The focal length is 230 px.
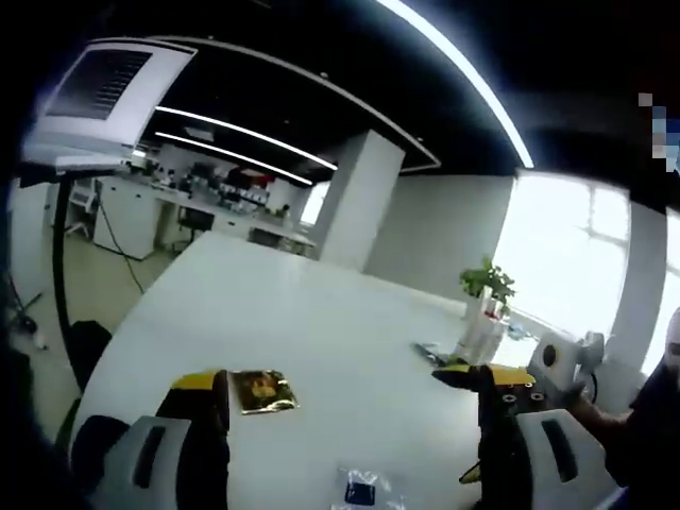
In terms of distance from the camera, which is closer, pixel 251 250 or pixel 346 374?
pixel 346 374

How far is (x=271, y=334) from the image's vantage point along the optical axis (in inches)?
12.20

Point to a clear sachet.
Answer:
(360, 492)

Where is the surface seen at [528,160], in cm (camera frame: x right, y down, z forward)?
(202.6, -121.6, 174.6)

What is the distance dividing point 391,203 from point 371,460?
430.6cm

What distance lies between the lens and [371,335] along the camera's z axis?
0.46 m

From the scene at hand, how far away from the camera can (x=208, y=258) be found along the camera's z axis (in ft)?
1.71

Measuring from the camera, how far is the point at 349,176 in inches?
118.99

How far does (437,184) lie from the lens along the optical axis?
334.2 centimetres

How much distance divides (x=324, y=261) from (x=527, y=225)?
2726mm

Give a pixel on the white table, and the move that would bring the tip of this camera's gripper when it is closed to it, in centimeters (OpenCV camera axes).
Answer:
(319,339), offset (-4.8, 6.7, 23.1)

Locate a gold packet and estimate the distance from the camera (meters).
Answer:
(262, 389), 0.193 meters

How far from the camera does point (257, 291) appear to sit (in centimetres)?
45.3

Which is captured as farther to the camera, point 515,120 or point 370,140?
point 370,140

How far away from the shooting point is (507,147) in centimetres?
207.2

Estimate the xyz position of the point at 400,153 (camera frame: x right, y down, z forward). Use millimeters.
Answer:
(788, -1812, 3193)

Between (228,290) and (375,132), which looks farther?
(375,132)

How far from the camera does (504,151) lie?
2.19m

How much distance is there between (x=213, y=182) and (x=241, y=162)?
2.643 feet

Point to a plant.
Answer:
(486,283)

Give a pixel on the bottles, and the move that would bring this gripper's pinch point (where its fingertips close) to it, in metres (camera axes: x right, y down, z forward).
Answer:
[479, 330], offset (0.310, 0.099, 0.335)

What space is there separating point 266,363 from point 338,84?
298.1 centimetres
